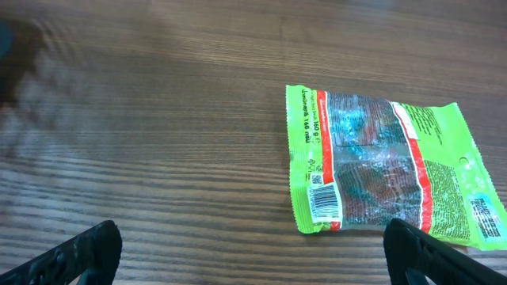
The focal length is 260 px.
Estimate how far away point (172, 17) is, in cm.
30.2
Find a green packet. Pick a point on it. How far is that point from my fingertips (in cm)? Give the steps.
Where the fingertips would meet: pixel (251, 234), depth ≈ 9.5 cm
Green packet: pixel (386, 161), depth ≈ 21.2 cm
Ahead = object depth − fingertip depth = 21.2 − 9.5 = 11.7 cm
Right of the fingertips ≈ 11.0 cm
Down from the fingertips ≈ -1.9 cm
Distance = √(ahead² + right² + down²) = √(11.7² + 11.0² + (-1.9)²) = 16.2 cm
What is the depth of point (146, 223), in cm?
18.6
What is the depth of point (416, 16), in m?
0.394
